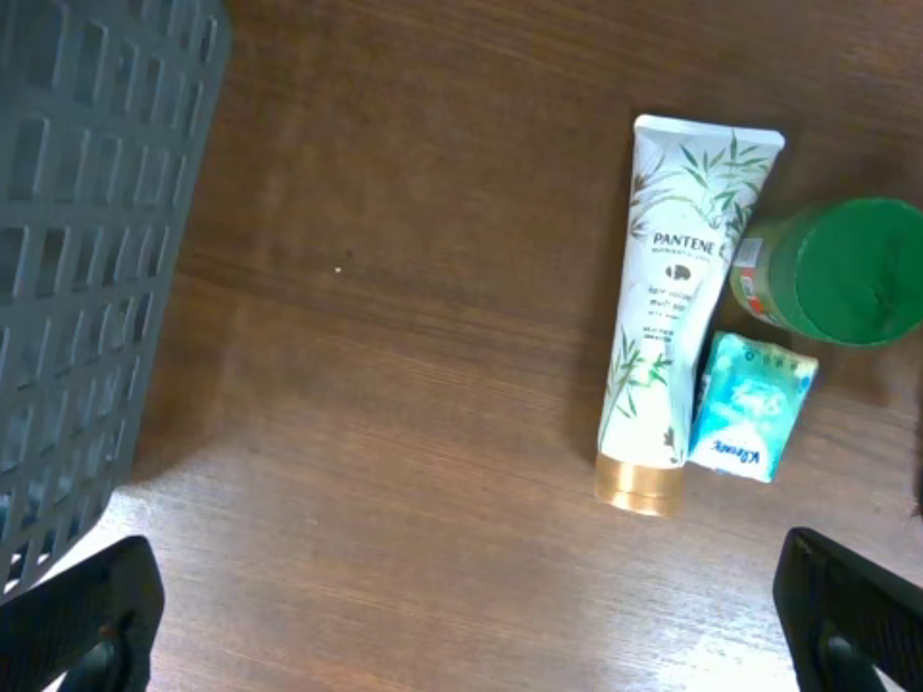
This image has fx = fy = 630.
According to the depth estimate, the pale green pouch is 0.335 m from the camera.
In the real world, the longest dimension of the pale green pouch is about 0.074 m.
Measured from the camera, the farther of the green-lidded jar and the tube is the tube.
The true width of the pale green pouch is 0.050 m.
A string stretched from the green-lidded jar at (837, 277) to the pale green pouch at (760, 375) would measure 0.077 m.
